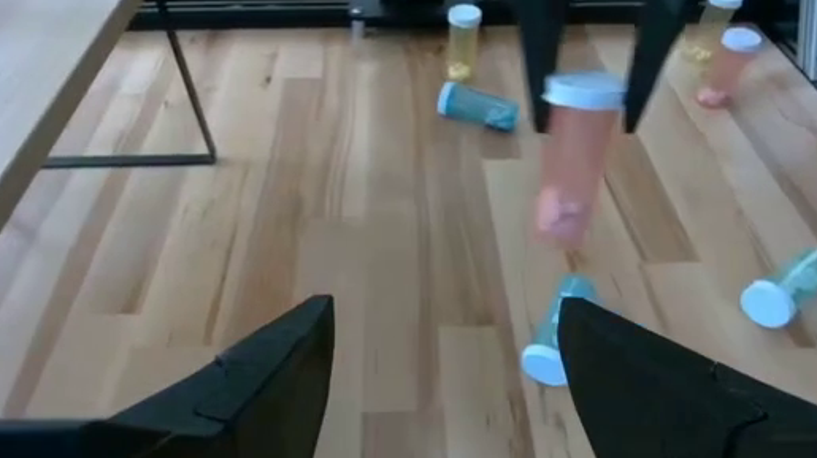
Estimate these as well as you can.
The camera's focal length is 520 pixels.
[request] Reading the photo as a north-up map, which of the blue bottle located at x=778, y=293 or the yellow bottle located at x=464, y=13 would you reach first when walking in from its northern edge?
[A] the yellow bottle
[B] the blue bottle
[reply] [A] the yellow bottle
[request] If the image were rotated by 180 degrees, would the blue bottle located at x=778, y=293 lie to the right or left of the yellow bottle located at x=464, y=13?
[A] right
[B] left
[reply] [B] left
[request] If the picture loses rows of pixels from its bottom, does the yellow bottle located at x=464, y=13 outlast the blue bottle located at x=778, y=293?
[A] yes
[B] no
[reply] [A] yes
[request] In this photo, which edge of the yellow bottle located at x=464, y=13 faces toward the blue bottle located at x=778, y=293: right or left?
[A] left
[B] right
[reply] [B] right
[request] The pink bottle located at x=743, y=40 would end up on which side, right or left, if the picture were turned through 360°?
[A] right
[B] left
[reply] [A] right
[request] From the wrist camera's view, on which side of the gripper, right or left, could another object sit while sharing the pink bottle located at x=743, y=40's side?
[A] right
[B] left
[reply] [A] right
